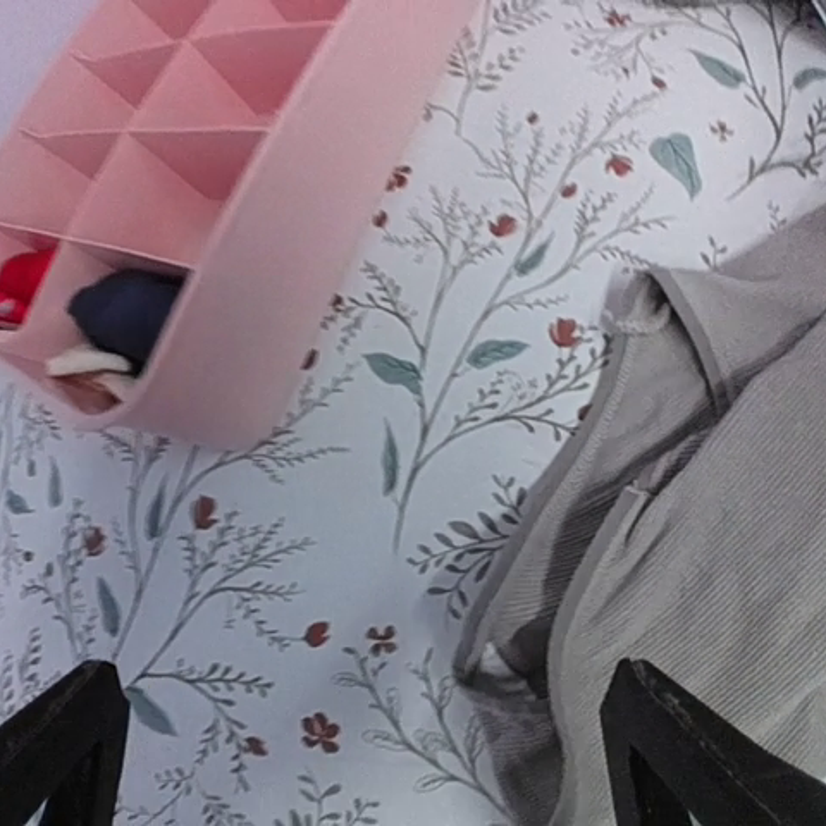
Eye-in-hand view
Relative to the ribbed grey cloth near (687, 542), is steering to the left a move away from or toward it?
away from
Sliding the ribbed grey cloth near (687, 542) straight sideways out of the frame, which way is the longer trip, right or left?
left
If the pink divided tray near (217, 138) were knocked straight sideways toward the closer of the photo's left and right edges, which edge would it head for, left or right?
left
